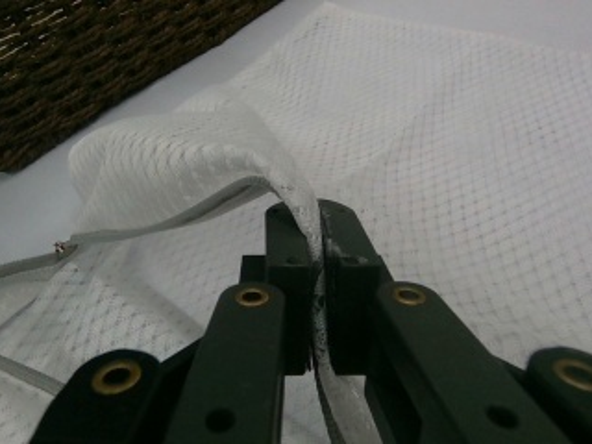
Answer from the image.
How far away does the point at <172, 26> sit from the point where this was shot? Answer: 11.4 in, roughly.
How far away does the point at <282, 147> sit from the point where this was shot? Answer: 9.3 in, roughly.
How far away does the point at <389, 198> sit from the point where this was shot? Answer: 7.9 in, roughly.
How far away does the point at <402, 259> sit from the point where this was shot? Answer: 6.9 in, roughly.
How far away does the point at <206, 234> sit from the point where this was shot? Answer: 7.4 in, roughly.
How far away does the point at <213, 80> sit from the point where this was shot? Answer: 11.7 in, roughly.
